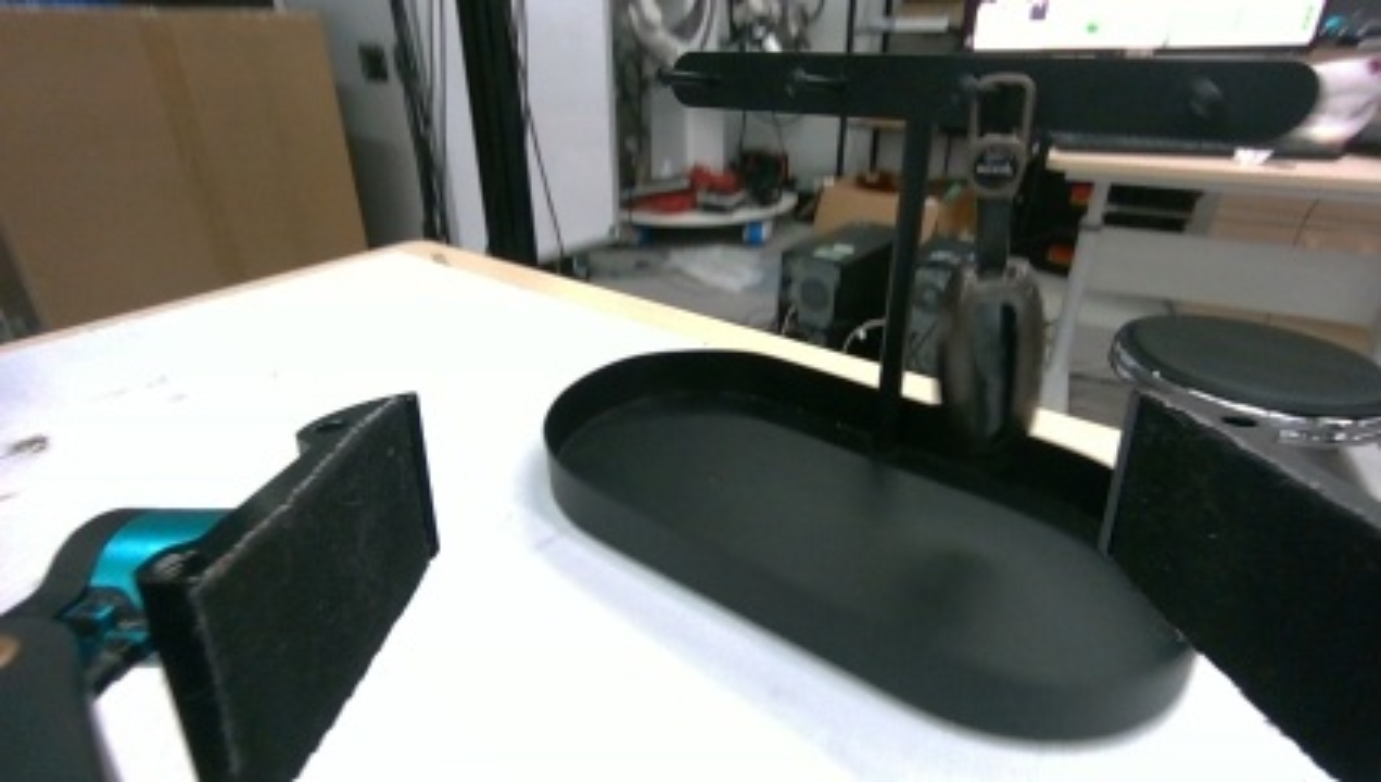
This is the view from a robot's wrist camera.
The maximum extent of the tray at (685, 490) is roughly 0.29 m.
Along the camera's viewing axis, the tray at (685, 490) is 0.35 m out.
